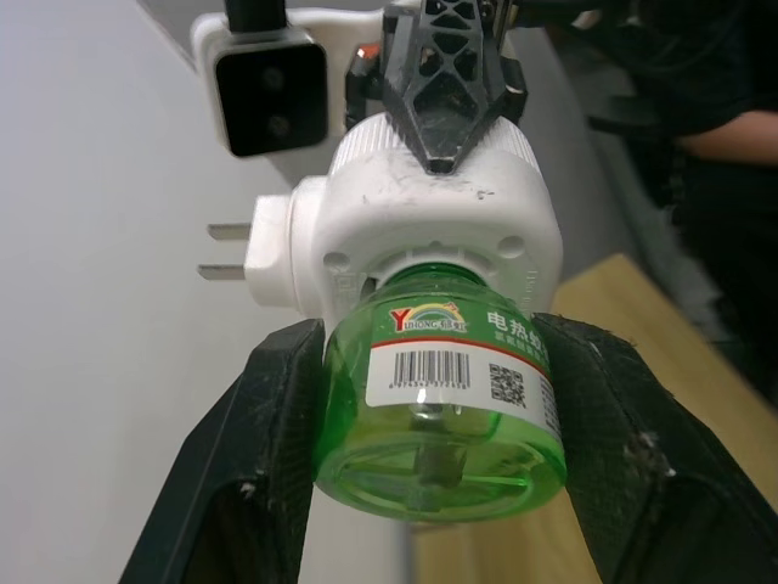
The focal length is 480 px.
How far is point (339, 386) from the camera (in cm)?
7.2
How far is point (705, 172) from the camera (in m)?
0.851
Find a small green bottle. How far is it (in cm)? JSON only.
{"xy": [441, 426], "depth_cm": 6.9}
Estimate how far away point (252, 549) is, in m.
0.062
